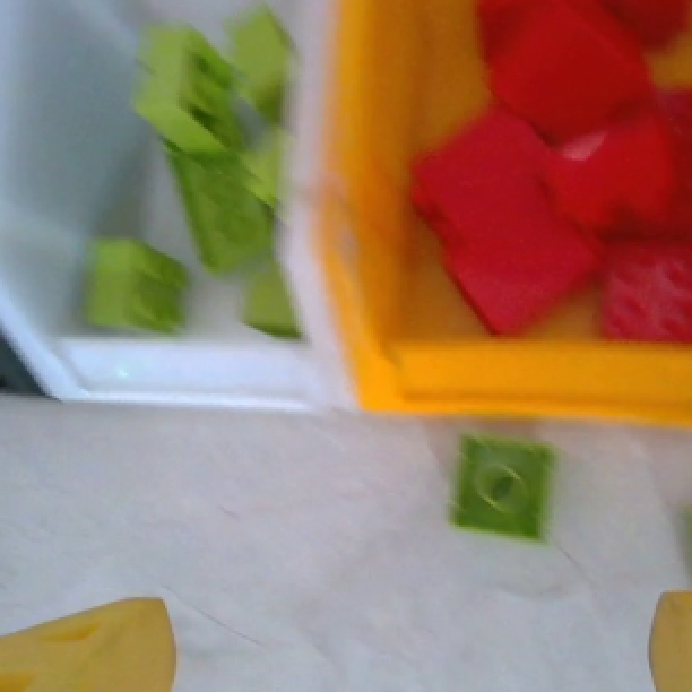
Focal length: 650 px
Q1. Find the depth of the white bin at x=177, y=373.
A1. 222 mm.

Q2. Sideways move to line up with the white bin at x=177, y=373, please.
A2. 79 mm left.

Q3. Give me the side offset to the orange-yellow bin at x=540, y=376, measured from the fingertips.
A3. 40 mm right.

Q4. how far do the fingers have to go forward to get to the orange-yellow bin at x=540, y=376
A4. 104 mm.

